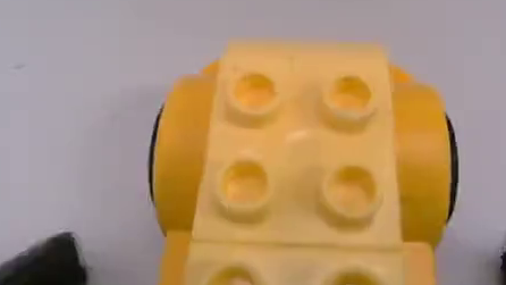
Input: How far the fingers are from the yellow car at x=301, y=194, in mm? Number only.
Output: 30
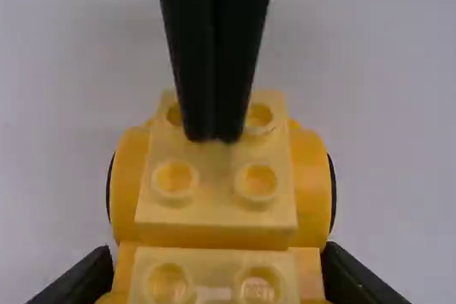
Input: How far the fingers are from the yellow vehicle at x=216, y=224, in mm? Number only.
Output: 37
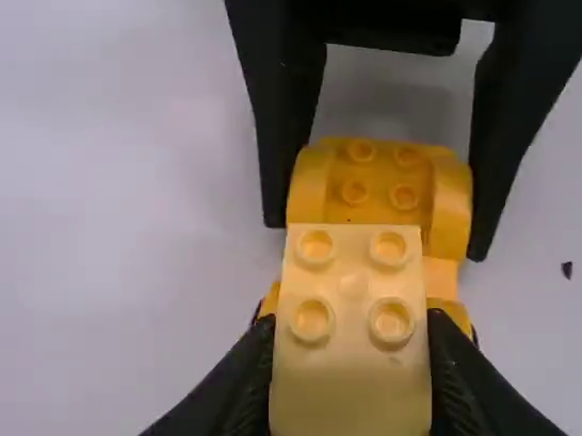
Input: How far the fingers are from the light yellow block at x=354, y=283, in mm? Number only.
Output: 13
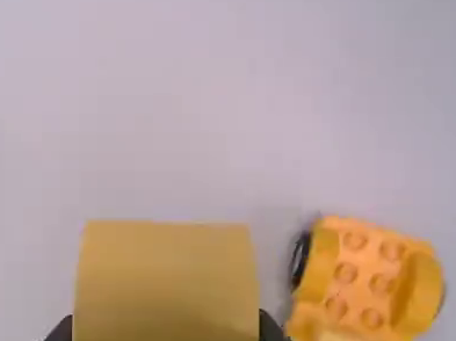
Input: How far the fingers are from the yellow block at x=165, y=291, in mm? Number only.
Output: 21
